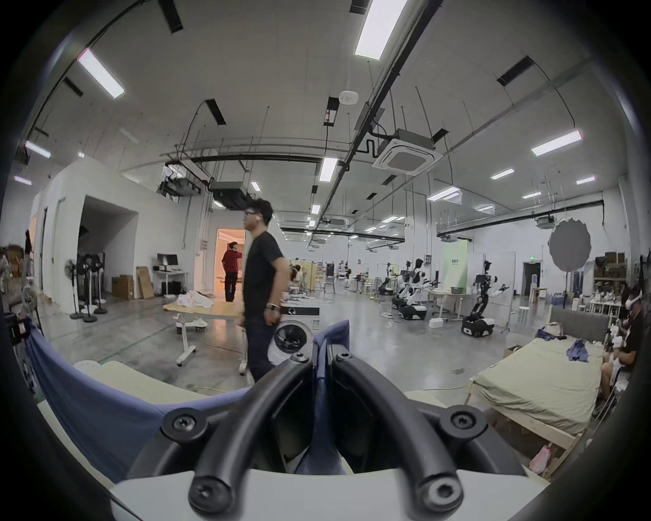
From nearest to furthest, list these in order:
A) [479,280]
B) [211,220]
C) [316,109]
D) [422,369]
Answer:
[422,369], [479,280], [316,109], [211,220]

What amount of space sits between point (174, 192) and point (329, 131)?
5457 mm

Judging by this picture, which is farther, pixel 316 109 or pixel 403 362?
pixel 316 109

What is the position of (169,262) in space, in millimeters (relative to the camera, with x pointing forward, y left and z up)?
(4625, 4756, -50)

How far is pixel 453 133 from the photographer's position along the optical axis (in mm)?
4103

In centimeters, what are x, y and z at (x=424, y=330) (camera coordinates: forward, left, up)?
(363.3, -212.5, -150.2)

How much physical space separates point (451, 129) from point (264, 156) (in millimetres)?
5308

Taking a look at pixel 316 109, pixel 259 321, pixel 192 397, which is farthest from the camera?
pixel 316 109

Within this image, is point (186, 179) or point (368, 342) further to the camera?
point (186, 179)

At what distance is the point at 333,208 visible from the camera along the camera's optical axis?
8.527 m

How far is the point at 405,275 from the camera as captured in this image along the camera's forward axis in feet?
18.798

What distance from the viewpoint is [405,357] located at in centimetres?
247.5

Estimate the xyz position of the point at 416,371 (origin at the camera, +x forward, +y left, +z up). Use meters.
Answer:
(2.045, -1.170, -1.417)

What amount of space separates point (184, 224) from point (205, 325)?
4.618m

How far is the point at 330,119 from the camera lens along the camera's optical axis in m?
4.552

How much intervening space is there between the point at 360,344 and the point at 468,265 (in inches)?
148.28

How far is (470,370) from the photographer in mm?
1827

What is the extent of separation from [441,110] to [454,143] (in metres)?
1.631

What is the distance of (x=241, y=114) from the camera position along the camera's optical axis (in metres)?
4.130

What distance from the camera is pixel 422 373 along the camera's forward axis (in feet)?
6.435

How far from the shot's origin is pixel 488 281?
307.8 cm

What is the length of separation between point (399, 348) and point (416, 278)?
2364mm

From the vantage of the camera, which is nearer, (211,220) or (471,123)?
(471,123)
